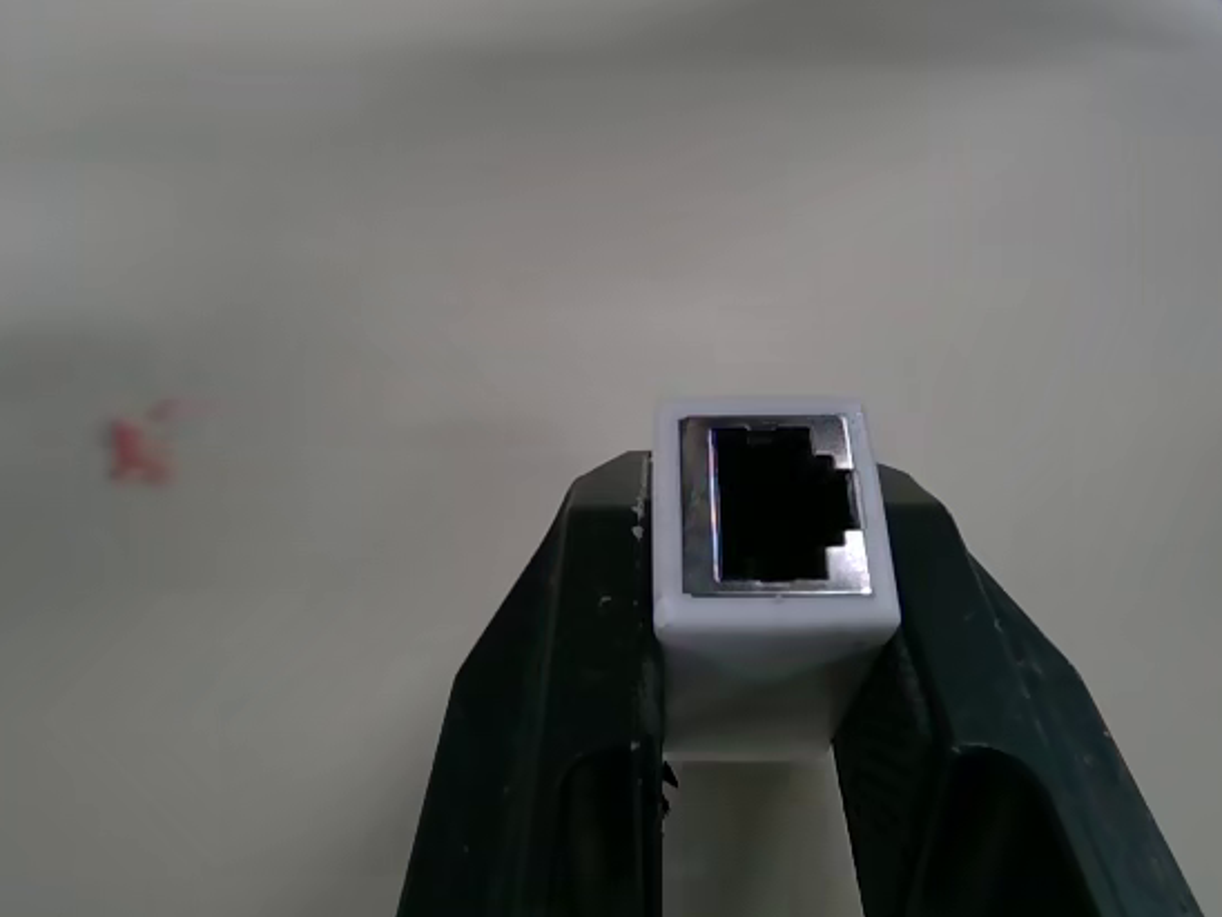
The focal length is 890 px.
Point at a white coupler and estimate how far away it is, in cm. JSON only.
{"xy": [774, 634], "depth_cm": 6.6}
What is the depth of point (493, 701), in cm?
6.3
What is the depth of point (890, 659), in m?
0.067
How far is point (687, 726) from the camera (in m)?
0.079
